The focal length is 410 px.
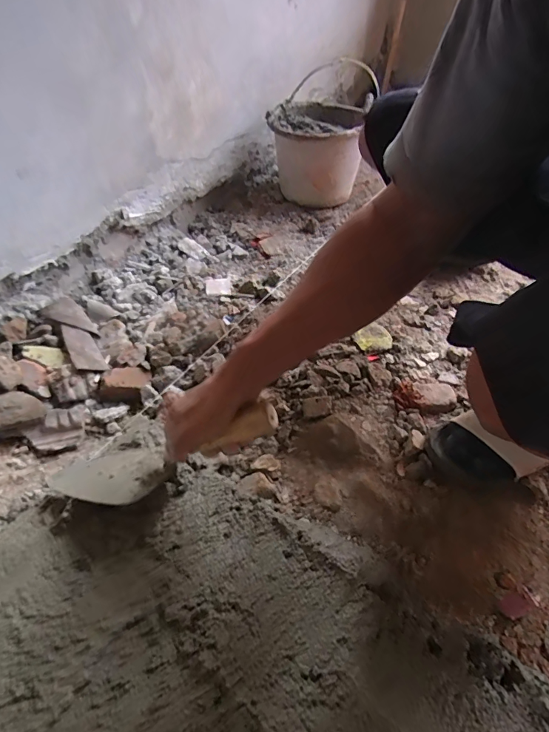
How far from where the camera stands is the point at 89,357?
686 mm

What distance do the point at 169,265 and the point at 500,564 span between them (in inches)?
31.40

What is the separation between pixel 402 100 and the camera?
21.17 inches

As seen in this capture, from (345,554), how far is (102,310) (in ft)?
2.04

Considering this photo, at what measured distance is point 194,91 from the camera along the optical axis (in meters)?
0.86

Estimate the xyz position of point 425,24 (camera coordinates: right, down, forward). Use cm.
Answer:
(48.7, -110.6, 133.0)

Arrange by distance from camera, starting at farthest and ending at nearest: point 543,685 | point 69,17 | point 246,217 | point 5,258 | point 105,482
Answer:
point 246,217, point 5,258, point 69,17, point 105,482, point 543,685

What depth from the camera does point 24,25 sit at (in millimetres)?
533

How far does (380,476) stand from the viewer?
546mm

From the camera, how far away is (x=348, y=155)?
97.4 centimetres

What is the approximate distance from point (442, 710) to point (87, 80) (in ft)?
3.04

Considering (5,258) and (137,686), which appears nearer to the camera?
(137,686)

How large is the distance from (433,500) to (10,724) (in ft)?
1.60

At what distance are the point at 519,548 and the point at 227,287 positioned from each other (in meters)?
0.64

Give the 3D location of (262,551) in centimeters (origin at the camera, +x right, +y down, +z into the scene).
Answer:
(-1.4, 20.6, 45.6)

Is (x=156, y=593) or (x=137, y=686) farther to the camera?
(x=156, y=593)

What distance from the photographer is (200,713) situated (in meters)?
0.37

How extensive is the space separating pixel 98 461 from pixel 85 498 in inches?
2.65

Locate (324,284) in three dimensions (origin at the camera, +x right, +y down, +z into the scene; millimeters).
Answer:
(44, -71, 359)

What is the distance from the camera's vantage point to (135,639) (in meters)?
0.41

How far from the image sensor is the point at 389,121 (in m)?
0.55

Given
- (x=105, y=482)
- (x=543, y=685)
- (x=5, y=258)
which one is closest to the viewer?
(x=543, y=685)

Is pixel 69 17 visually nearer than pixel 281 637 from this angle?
No
